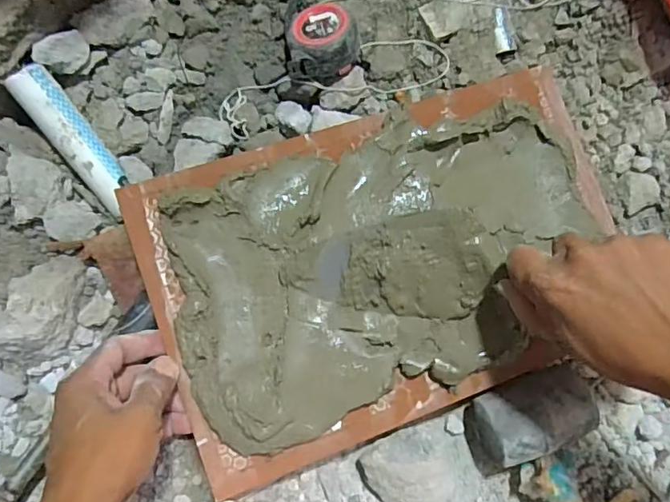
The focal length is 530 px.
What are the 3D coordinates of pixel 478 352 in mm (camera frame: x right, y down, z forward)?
(115, 81, 426)

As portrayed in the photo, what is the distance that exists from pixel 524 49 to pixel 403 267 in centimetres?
25.9

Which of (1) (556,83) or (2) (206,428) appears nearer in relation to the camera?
(2) (206,428)

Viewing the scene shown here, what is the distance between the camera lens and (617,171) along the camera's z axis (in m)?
0.504

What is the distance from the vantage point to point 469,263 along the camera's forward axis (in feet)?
1.309

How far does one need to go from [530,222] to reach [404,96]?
16.0 cm

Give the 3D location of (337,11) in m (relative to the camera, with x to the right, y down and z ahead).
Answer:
(0.002, -0.203, 0.448)

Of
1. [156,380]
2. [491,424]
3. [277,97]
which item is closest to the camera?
[156,380]

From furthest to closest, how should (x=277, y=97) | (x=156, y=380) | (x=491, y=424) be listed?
(x=277, y=97) → (x=491, y=424) → (x=156, y=380)

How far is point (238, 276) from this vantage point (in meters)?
0.415

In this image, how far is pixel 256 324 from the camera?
0.413 meters

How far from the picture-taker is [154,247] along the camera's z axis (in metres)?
0.411

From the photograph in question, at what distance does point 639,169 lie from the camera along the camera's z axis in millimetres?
503

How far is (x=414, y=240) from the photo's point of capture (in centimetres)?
40.0

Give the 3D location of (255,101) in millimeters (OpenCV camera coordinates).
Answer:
(-72, -136, 478)

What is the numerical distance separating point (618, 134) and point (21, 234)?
0.538 meters

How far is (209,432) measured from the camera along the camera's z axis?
39.6cm

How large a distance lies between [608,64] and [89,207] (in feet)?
1.600

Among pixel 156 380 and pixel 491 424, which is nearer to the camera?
pixel 156 380

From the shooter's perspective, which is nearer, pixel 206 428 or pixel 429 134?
pixel 206 428

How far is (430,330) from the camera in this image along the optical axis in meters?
0.422

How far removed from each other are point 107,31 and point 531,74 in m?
0.374

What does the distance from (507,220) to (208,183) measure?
0.833 feet
